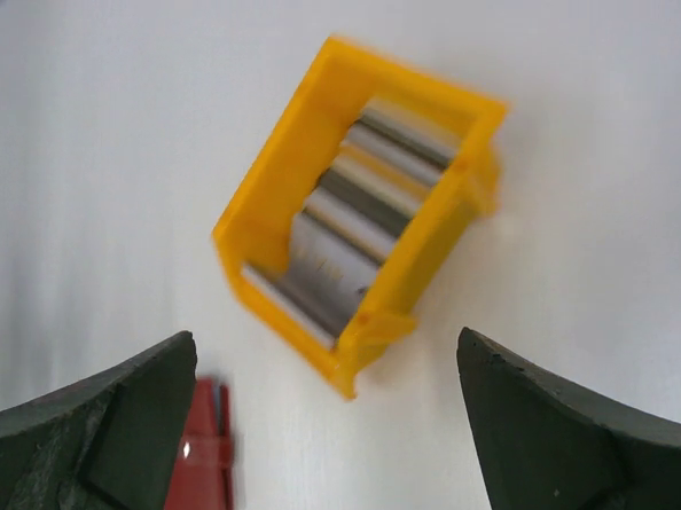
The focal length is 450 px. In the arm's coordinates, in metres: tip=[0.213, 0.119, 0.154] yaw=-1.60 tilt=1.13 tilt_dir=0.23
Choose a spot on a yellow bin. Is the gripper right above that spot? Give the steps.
Yellow bin: pixel (347, 75)
Where the gripper would land: (442, 352)
Error right in the picture ≈ -0.030 m
Error up in the picture ≈ 0.155 m
Picture right, in the arm's axes = (cos(yaw), sin(yaw)) = (cos(-1.60), sin(-1.60)) = (-0.029, -1.000)
Picture up, in the arm's axes = (-sin(yaw), cos(yaw)) = (1.000, -0.029)
Move = error right × picture right + error up × picture up = -0.030 × (-0.029, -1.000) + 0.155 × (1.000, -0.029) = (0.156, 0.026) m
Target = tip + move = (0.213, 0.119) + (0.156, 0.026) = (0.369, 0.145) m
Length of the move = √(0.156² + 0.026²) = 0.158 m
Lined up (within 0.02 m)? 0.158 ≥ 0.02, so no
